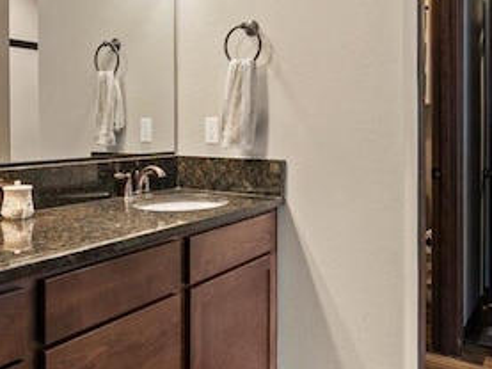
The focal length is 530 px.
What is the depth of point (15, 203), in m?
1.672
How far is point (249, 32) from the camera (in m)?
2.207
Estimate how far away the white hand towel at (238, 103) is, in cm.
216.8
